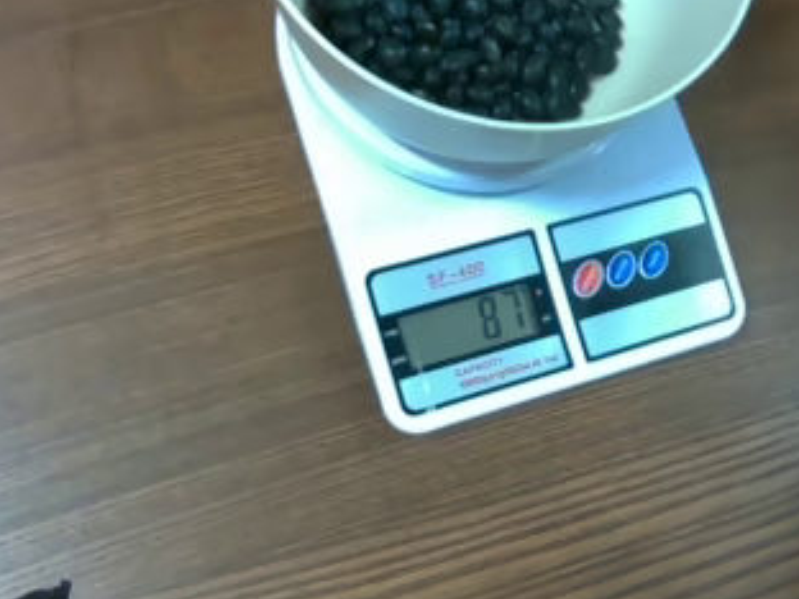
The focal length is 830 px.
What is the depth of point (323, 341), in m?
0.320
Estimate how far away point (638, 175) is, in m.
0.333
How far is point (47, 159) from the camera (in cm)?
31.5
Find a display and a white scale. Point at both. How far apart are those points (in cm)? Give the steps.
Display: pixel (469, 326), depth: about 31.2 cm
White scale: pixel (531, 287), depth: about 31.8 cm
Difference in the image plane: about 2.8 cm
Depth difference = 31.8 - 31.2 = 0.6 cm
Straight-line distance = sqrt(difference in the image plane^2 + depth difference^2) = sqrt(2.8^2 + 0.6^2) = 2.9 cm
